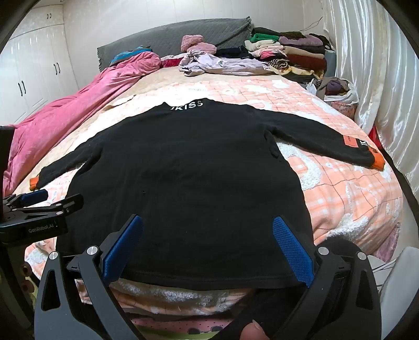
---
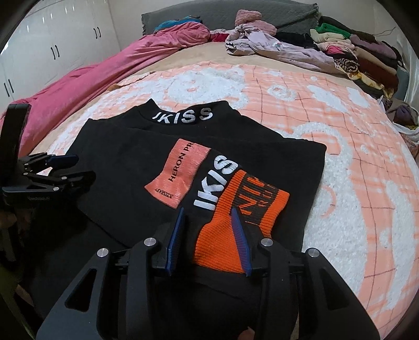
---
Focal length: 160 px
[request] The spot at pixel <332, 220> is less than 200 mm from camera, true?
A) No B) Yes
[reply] B)
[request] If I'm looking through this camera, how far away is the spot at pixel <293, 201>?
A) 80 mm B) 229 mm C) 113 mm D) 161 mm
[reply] C)
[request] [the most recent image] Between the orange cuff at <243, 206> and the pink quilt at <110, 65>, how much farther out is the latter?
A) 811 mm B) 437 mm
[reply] B)
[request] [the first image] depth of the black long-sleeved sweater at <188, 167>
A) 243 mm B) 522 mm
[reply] A)
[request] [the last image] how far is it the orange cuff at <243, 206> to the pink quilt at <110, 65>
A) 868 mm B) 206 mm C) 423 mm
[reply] A)
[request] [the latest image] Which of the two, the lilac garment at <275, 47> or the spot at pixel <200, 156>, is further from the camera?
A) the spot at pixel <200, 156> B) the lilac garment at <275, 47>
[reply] B)
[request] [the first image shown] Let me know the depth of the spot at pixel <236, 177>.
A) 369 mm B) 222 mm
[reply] B)
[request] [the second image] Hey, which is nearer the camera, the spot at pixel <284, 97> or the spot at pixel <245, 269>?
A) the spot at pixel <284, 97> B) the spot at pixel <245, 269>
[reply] B)
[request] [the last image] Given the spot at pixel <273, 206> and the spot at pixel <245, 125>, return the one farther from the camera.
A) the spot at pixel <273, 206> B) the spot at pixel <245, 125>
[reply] B)
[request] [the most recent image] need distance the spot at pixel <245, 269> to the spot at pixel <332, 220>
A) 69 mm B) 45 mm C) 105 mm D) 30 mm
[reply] C)
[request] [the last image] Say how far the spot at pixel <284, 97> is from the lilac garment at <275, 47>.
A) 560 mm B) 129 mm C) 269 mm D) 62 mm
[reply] A)
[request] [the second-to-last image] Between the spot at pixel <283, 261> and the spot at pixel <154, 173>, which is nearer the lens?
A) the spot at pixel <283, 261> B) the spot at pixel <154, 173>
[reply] A)
